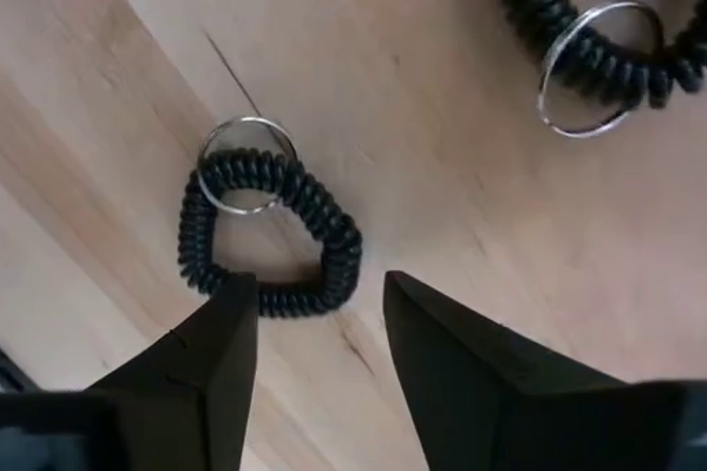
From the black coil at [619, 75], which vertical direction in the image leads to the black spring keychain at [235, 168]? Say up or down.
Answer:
down
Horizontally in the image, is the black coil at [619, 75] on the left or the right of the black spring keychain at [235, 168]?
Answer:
right
